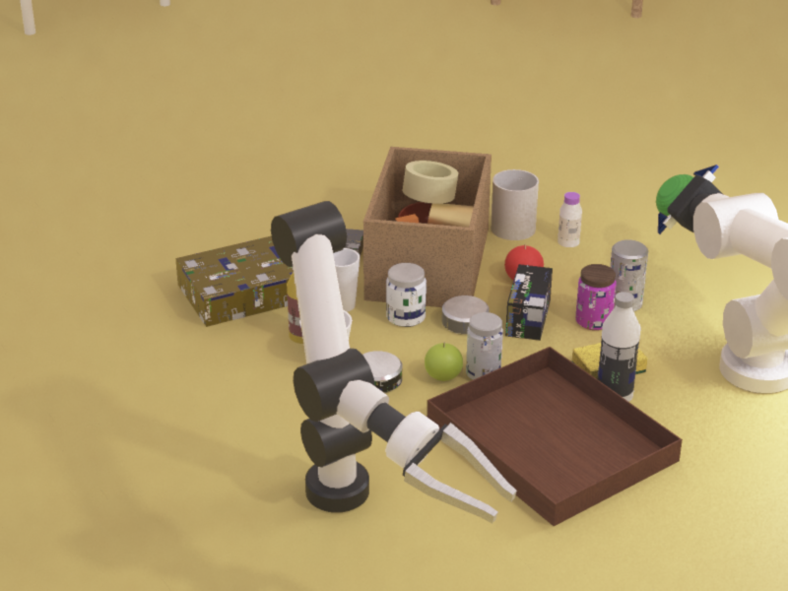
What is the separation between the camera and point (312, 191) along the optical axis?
3084 mm

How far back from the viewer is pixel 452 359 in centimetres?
248.4

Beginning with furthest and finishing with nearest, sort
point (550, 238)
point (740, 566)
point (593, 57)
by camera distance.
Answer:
point (593, 57) → point (550, 238) → point (740, 566)

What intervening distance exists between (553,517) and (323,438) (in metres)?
0.37

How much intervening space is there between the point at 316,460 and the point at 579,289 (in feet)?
2.20

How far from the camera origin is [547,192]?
3.08 metres

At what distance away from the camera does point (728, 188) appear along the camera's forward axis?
122.07 inches

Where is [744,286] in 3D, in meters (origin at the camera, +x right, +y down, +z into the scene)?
(0.663, -0.018, 2.777)

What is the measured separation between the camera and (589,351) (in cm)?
254.0

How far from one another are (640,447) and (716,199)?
487 millimetres

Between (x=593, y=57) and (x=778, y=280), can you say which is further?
(x=593, y=57)

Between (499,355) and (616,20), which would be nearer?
(499,355)

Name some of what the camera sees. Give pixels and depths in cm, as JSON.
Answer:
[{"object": "mug", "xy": [514, 204], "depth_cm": 287.3}, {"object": "can", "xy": [461, 312], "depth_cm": 263.3}]

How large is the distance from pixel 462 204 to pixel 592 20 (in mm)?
1172

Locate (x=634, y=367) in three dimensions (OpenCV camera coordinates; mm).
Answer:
(400, 120, 2438)

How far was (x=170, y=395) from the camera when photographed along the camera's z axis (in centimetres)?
248.1

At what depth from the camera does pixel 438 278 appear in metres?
2.68

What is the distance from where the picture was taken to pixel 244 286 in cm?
265.9
